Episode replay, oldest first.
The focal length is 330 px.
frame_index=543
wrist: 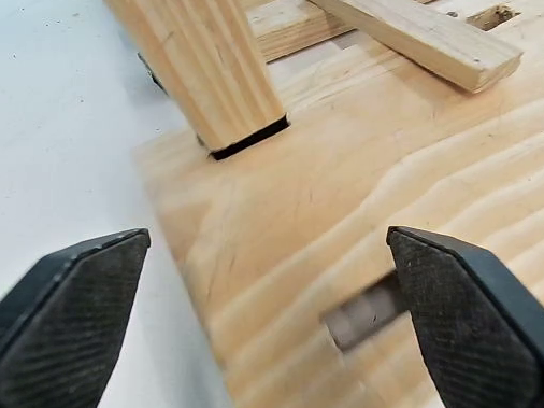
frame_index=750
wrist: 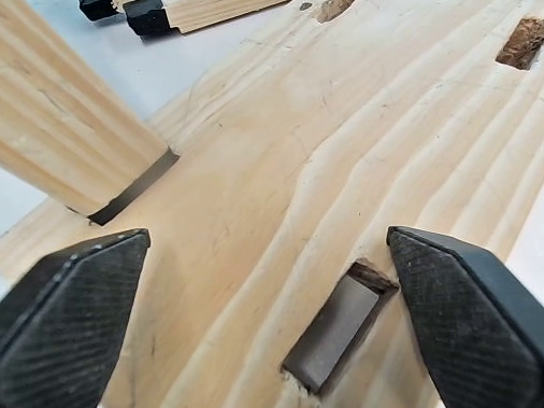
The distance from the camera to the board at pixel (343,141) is 12.3 cm.
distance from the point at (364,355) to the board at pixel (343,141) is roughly 7.4 cm
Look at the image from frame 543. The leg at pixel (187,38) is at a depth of 12.5 cm.
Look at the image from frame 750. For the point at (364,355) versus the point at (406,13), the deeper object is the point at (406,13).
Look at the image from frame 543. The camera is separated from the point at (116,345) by 7.7 cm.
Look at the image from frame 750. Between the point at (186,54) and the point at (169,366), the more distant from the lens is the point at (186,54).
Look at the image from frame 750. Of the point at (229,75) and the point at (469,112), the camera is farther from the point at (229,75).
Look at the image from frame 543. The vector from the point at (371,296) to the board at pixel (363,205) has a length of 3.5 cm.
